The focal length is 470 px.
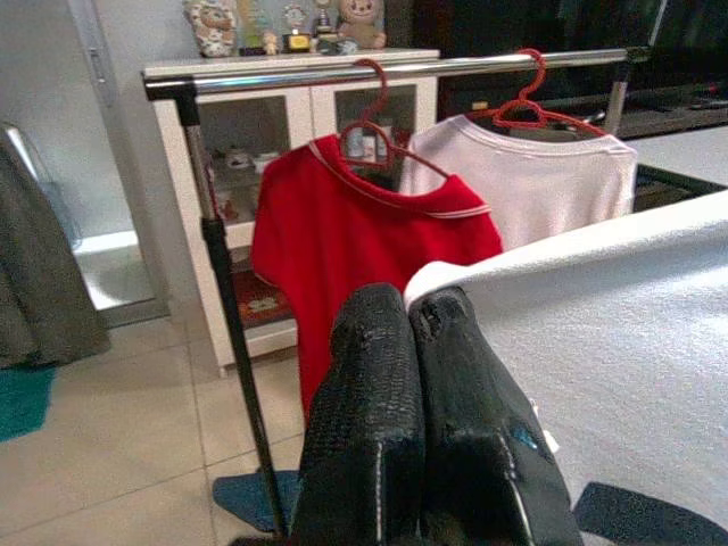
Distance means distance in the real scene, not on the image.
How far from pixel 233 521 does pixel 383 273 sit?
0.71m

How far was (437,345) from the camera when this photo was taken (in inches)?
2.88

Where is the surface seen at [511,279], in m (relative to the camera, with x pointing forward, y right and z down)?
(0.095, 0.030, 0.001)

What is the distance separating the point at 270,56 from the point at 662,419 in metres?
1.36

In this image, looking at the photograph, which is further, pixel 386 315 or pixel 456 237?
pixel 456 237

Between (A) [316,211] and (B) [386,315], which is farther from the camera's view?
(A) [316,211]

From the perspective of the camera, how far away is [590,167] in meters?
0.71

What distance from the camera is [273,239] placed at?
735mm

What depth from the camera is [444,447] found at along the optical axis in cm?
5.9

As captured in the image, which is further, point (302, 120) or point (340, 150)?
point (302, 120)

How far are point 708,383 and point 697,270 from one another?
0.091ft

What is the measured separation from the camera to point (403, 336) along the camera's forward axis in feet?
0.24

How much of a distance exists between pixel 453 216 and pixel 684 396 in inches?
20.64

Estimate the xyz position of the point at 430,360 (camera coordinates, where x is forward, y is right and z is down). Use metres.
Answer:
(0.071, 0.010, 0.013)

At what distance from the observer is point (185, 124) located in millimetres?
549

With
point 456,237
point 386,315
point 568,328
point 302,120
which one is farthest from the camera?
point 302,120

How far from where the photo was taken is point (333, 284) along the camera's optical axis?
72.2 cm

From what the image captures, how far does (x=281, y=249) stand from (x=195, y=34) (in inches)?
33.25

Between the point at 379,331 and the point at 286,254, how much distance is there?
0.67 metres

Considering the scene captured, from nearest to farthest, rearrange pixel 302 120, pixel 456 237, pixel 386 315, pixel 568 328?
1. pixel 386 315
2. pixel 568 328
3. pixel 456 237
4. pixel 302 120

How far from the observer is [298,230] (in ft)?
2.33

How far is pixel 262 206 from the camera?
2.402ft

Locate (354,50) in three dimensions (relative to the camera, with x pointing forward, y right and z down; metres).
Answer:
(1.202, -0.035, -0.583)
